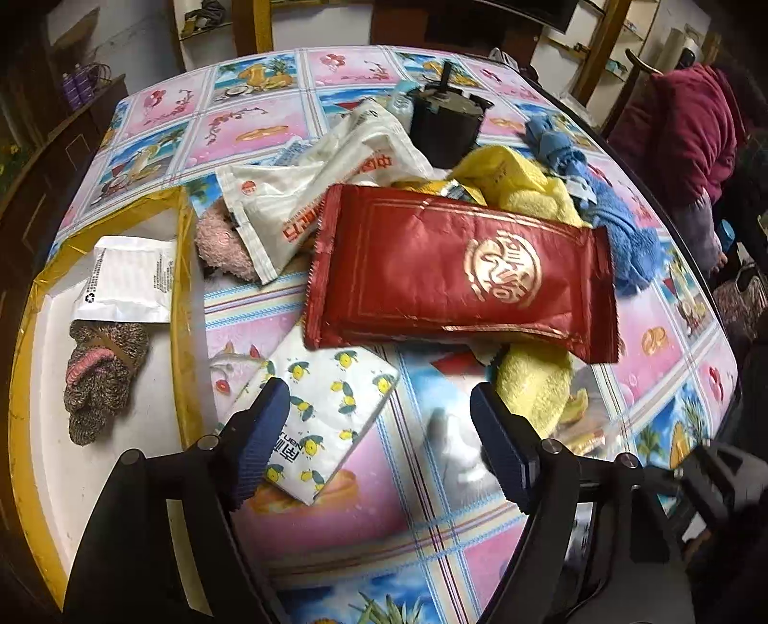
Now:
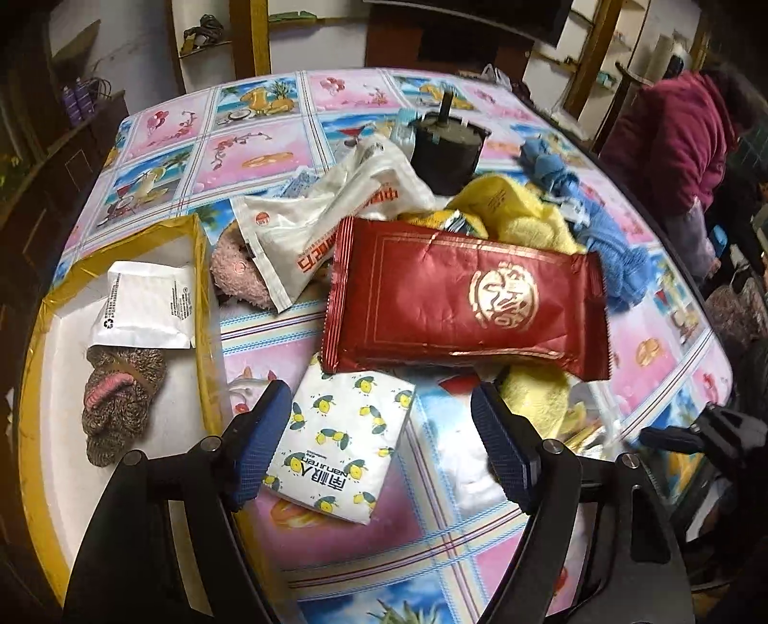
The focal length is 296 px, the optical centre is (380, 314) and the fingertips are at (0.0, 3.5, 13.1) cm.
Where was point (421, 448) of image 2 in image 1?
[409, 432]
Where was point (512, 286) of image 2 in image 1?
[512, 257]
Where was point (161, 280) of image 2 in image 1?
[146, 254]
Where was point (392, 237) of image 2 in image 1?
[382, 203]
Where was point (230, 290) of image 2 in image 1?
[214, 261]
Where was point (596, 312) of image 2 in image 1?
[604, 290]
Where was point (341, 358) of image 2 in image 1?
[324, 333]
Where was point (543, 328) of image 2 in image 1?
[546, 304]
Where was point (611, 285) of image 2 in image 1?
[619, 266]
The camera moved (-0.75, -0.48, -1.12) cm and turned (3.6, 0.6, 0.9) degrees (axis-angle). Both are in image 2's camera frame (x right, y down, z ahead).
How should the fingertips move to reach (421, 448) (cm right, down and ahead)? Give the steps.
Same point in image 1: (409, 432)
Lens distortion: too large to triangulate
Estimated depth ≈ 14.3 cm
Right of the camera ≈ 2.1 cm
Down from the camera ≈ 7.0 cm
From the fingertips = (right, down, depth) - fingertips = (2.1, 7.0, 14.3) - (0.0, 3.5, 13.1) = (2.1, 3.5, 1.2) cm
Would closing now pinch that exact spot? no
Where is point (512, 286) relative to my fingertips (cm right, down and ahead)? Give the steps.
Same point in image 1: (512, 257)
Lens distortion: too large to triangulate
Estimated depth ≈ 13.8 cm
Right of the camera ≈ 6.6 cm
Down from the camera ≈ -1.4 cm
From the fingertips = (right, down, depth) - fingertips = (6.6, -1.4, 13.8) - (0.0, 3.5, 13.1) = (6.6, -4.9, 0.7) cm
Would closing now pinch that exact spot? no
